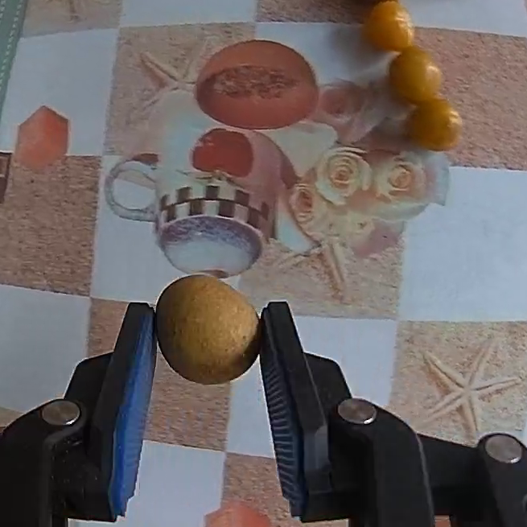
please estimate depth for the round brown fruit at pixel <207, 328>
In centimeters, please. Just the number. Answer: 10.7
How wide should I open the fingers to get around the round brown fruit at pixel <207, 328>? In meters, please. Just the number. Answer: 0.023
